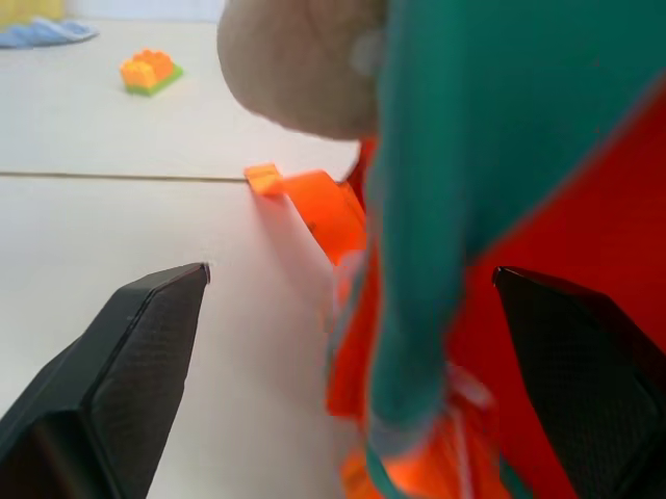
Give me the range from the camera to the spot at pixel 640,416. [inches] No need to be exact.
That's 2in.

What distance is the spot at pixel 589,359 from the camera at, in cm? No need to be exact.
Roughly 7cm.

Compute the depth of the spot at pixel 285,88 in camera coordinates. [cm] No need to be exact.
About 10cm.

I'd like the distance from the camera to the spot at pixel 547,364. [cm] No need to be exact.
I'd estimate 8cm.

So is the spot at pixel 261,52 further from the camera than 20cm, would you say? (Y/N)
N.

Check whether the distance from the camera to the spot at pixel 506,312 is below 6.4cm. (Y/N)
N.

